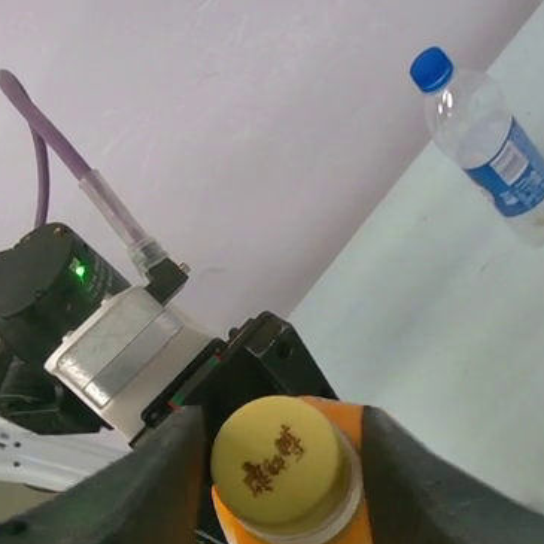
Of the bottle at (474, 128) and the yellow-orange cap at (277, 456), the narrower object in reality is the yellow-orange cap.
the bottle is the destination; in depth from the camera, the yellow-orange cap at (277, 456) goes farther
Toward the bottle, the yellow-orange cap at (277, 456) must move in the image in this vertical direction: up.
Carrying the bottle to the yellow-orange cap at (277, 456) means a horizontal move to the left in the frame.
